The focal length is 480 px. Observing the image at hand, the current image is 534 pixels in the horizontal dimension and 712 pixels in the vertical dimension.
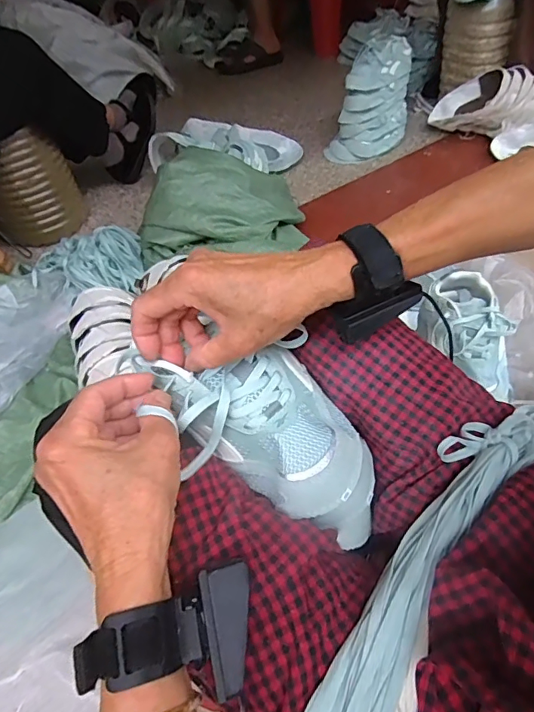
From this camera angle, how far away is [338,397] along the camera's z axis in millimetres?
415

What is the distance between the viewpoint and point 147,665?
24.6 cm

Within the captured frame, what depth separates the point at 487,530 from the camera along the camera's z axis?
296mm

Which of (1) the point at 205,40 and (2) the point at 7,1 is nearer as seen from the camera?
(2) the point at 7,1

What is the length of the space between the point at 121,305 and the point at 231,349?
0.55 metres

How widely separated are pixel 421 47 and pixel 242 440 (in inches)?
64.61

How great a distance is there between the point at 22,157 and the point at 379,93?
2.852ft

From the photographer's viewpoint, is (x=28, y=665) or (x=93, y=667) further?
(x=28, y=665)

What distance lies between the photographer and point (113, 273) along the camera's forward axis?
1.01 m

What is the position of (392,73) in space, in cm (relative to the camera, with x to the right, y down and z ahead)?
(33.0, -72.7, 120.6)

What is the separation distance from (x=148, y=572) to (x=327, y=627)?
0.453 feet

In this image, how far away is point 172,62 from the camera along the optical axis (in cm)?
190.3

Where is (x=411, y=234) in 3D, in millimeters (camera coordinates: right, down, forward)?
(98, -81, 311)

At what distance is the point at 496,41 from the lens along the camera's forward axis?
3.998 ft

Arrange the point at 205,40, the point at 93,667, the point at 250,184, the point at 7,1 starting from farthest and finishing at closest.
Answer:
1. the point at 205,40
2. the point at 7,1
3. the point at 250,184
4. the point at 93,667

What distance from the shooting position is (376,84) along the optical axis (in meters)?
1.21

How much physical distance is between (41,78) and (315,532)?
3.534ft

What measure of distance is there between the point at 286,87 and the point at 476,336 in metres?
1.39

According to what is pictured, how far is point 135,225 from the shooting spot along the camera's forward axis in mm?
1236

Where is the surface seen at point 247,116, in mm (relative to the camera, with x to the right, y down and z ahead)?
(-56, -798, 1605)

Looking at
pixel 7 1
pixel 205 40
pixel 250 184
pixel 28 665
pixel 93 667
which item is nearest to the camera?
pixel 93 667

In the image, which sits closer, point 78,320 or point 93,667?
point 93,667

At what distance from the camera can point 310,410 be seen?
389 mm
